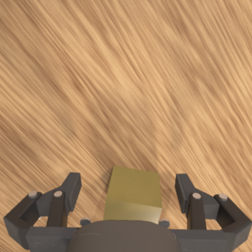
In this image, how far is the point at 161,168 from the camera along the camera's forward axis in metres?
0.159

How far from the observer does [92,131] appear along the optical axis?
151 millimetres

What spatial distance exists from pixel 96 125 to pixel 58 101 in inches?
1.20

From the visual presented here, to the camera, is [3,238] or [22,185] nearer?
[22,185]

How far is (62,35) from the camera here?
12.6 centimetres

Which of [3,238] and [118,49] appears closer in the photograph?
[118,49]

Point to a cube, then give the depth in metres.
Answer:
(133, 196), 0.135 metres

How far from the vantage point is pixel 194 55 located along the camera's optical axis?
0.124 meters

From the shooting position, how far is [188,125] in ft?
0.470

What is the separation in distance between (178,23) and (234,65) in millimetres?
43

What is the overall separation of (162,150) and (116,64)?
0.070 meters

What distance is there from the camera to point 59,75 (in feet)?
0.448

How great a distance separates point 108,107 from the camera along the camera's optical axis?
0.468ft

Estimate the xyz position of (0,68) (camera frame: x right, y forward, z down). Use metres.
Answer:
(-0.083, 0.138, -0.038)

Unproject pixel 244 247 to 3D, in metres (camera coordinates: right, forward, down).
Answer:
(0.107, 0.187, 0.111)

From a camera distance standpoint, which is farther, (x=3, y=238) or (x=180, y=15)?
(x=3, y=238)

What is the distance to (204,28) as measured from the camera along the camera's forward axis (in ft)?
0.387

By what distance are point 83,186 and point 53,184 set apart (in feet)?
0.083
